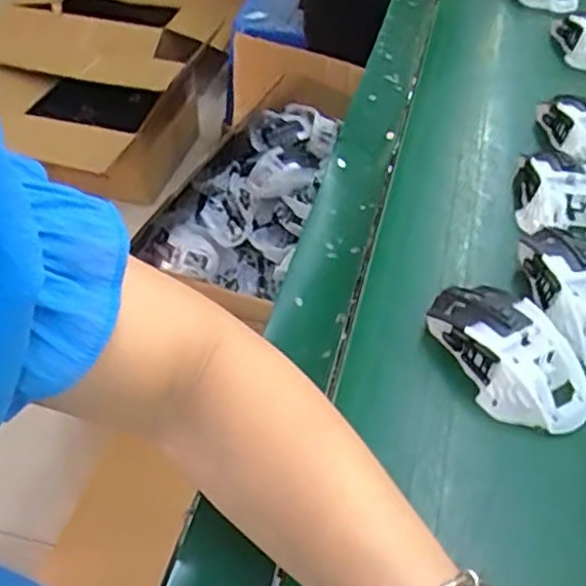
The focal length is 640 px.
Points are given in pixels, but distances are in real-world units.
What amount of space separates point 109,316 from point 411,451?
204 mm

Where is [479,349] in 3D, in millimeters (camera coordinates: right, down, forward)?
(113, 34, 384)

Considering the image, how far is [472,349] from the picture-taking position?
1.286 ft

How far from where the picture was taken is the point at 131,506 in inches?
30.32

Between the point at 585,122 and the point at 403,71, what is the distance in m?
0.197

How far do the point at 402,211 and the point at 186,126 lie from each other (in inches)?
50.42

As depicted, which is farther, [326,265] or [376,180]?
[376,180]

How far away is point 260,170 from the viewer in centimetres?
97.5

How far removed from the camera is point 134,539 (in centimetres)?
76.9

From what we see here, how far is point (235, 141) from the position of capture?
3.552 feet

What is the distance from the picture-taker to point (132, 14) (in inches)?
72.53

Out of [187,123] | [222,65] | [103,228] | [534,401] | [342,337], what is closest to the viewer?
[103,228]

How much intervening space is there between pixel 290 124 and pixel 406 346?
677 mm

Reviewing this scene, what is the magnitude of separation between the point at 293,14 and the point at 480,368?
111.2 cm

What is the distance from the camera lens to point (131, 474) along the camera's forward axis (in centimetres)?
76.9

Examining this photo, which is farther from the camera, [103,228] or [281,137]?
[281,137]

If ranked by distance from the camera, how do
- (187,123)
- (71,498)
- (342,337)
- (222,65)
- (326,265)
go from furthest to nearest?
1. (222,65)
2. (187,123)
3. (71,498)
4. (326,265)
5. (342,337)

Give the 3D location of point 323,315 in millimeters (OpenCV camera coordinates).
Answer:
(21, 15, 431)

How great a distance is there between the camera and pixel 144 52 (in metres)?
1.805

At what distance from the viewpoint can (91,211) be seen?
9.71 inches

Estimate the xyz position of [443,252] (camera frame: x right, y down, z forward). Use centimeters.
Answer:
(11.3, -3.0, 48.1)

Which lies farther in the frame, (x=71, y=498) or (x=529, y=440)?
(x=71, y=498)

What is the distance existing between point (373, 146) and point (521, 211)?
14.7 centimetres
